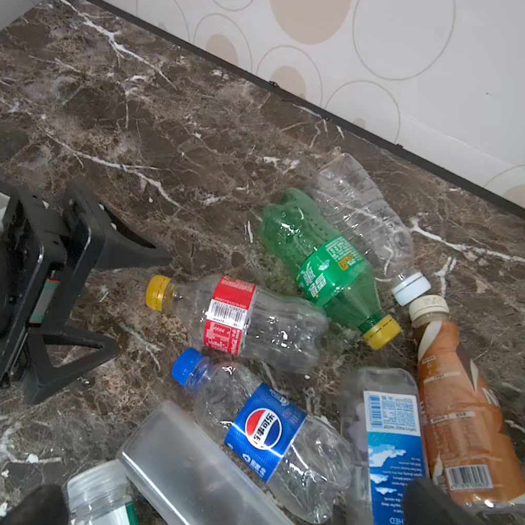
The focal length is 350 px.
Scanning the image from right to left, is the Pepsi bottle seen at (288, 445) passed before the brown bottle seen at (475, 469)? no
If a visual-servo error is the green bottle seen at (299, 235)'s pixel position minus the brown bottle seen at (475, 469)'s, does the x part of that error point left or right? left
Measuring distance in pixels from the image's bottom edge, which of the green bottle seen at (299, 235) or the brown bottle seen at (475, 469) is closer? the brown bottle
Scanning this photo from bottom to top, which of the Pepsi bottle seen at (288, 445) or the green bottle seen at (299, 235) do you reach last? the green bottle
